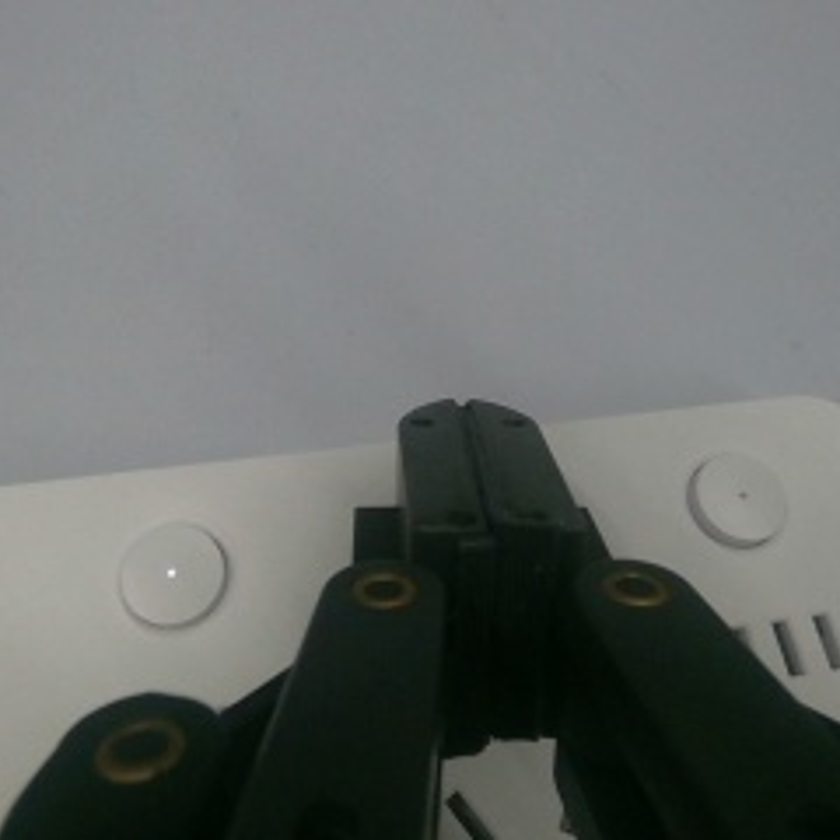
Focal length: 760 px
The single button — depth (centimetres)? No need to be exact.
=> Approx. 11 cm.
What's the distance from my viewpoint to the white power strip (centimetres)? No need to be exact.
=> Approx. 11 cm.
